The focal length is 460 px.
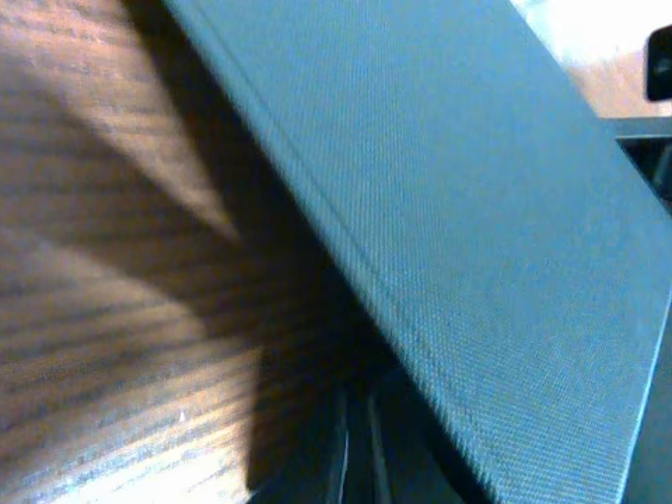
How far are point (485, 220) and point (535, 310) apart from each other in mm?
25

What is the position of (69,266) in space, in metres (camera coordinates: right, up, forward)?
(-0.054, -0.003, 0.095)

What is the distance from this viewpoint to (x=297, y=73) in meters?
0.097

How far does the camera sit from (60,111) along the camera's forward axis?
0.311 ft

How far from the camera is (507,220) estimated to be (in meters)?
0.120

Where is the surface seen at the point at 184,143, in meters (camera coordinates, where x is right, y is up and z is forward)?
(-0.037, 0.027, 0.114)

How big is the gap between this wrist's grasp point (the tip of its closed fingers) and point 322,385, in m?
0.051

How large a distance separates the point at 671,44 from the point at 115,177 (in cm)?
28.8

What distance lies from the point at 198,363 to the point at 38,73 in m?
0.071

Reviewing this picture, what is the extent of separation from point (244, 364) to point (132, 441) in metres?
0.032

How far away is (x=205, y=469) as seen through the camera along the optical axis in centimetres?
11.4

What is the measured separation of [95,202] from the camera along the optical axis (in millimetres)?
99

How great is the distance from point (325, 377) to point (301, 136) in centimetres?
8.5

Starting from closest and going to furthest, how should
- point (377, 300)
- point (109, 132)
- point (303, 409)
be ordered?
point (377, 300) < point (109, 132) < point (303, 409)

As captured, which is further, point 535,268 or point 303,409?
point 303,409

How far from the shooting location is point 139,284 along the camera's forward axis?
0.105 m

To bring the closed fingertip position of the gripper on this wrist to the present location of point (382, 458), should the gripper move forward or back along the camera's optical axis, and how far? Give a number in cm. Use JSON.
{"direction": "back", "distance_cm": 3.0}

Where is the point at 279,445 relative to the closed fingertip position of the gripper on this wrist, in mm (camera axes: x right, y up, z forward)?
(-21, -22, 36)

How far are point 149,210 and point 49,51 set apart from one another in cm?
3.6

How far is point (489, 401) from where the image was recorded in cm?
8.6

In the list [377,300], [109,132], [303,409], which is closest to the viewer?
[377,300]

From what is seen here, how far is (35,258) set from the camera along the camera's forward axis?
3.56 inches

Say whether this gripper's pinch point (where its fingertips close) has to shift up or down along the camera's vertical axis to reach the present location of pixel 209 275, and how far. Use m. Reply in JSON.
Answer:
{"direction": "up", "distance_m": 0.028}

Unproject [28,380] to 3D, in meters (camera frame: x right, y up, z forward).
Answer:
(-0.058, -0.024, 0.088)

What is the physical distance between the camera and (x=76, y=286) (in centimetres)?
9.5

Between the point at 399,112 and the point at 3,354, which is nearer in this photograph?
the point at 3,354

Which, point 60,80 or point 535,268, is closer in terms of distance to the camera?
point 60,80
